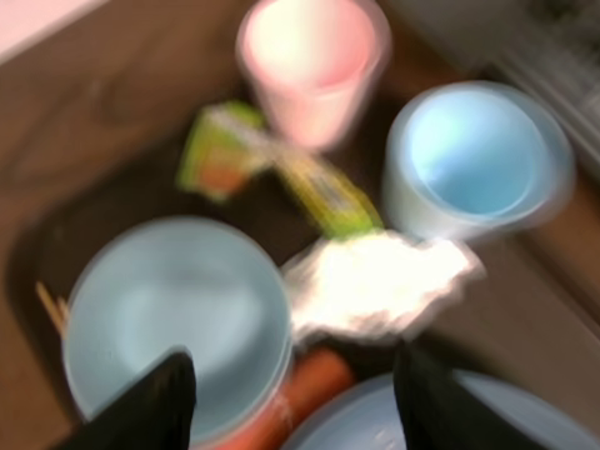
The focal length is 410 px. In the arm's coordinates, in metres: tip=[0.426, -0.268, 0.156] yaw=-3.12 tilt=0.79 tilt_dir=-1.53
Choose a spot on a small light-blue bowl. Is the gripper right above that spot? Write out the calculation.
Small light-blue bowl: pixel (180, 288)
Spot straight below the gripper: (296, 367)
Gap right in the picture: about -0.074 m
Gap up in the picture: about 0.047 m
Picture right, in the arm's axes = (cos(yaw), sin(yaw)) = (cos(-3.12), sin(-3.12)) = (-1.000, -0.022)
Picture up, in the arm's axes = (-sin(yaw), cos(yaw)) = (0.022, -1.000)
Move = gap right * picture right + gap up * picture up = -0.074 * (-1.000, -0.022) + 0.047 * (0.022, -1.000) = (0.075, -0.045) m
Target = tip + move = (0.426, -0.268) + (0.075, -0.045) = (0.501, -0.313) m
Distance to move = sqrt(0.075^2 + (-0.045)^2) = 0.087 m
Lined up (within 0.02 m)? 0.087 >= 0.02, so no
